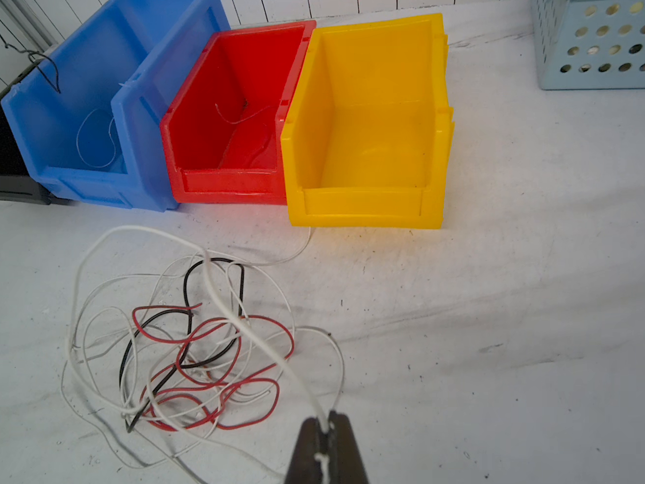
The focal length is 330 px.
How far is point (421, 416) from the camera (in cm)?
20.9
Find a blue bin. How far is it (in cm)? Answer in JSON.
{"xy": [88, 137], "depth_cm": 37.7}
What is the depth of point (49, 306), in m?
0.32
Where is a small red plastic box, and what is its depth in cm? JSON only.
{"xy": [222, 122], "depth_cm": 37.0}
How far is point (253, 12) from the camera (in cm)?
54.9
